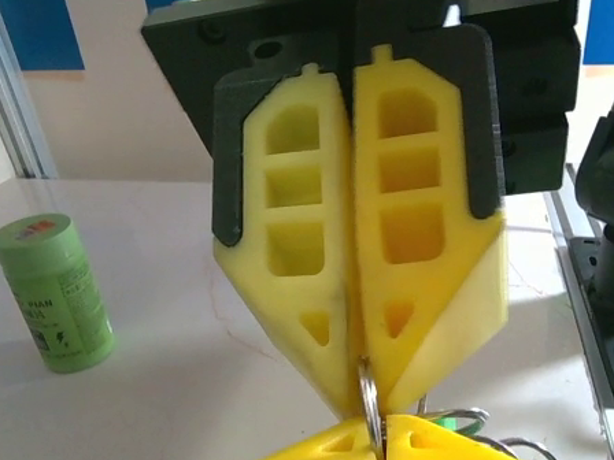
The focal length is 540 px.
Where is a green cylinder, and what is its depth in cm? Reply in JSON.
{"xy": [39, 248], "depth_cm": 34.3}
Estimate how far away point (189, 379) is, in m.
0.380
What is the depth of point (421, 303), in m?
0.089
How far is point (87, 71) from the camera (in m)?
0.733
